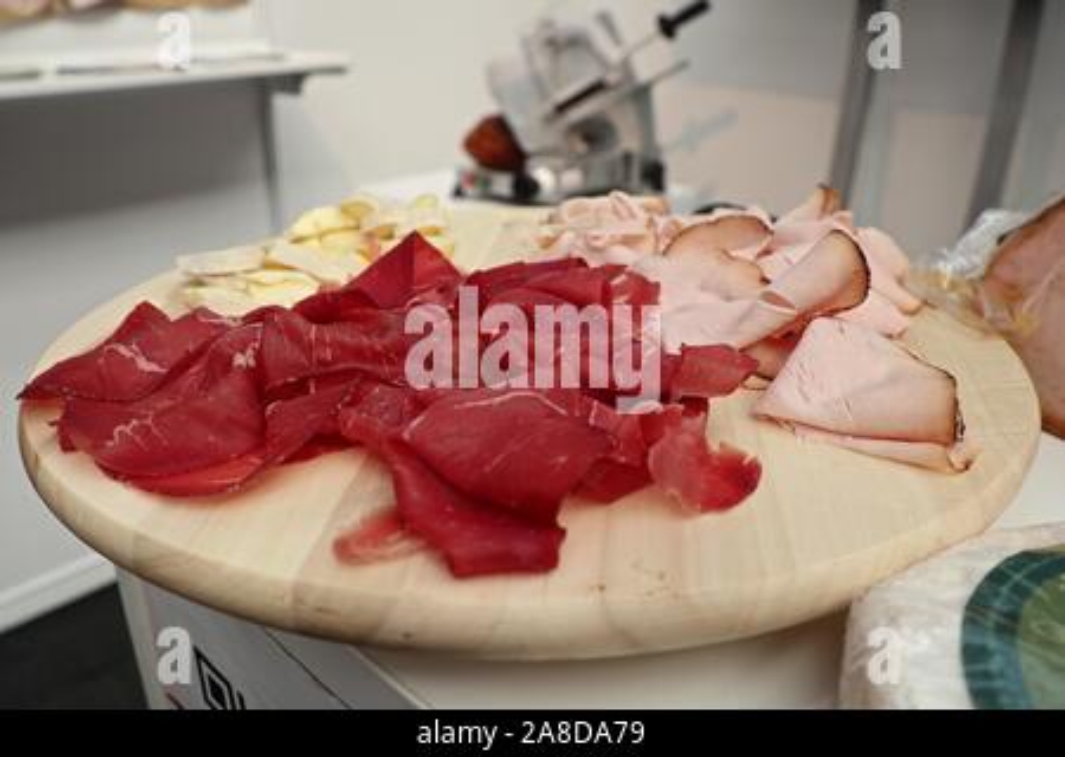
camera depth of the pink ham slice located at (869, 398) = 626 mm
